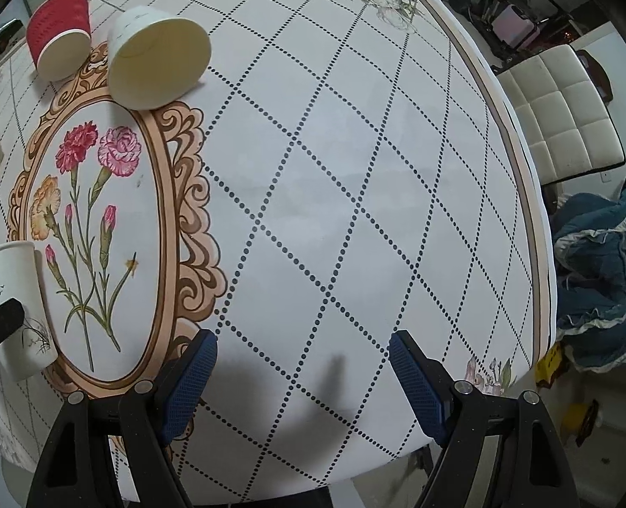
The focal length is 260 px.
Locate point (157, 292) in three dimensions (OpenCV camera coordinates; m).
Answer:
(-0.098, 0.023, 0.143)

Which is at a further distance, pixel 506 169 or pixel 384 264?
pixel 506 169

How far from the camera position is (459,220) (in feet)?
0.63

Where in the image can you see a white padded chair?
(559, 116)

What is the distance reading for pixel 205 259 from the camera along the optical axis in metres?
0.15

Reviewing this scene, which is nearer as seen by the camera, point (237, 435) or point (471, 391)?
point (471, 391)

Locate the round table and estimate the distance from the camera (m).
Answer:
(389,187), 0.180 m

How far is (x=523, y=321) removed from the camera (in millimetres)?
212

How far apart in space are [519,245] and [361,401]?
222mm

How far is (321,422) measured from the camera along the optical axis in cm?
16.0

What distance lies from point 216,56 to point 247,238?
0.516 feet

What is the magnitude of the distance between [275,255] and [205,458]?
0.16m

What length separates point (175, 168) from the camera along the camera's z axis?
14.9 cm

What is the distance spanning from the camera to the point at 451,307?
0.19 metres

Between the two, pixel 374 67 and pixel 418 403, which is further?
pixel 374 67

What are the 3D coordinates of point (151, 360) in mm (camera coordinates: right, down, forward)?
(-107, 70, 138)

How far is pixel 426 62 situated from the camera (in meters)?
0.20

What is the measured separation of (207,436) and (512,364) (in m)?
0.30

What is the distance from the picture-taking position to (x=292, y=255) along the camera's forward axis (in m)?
0.16
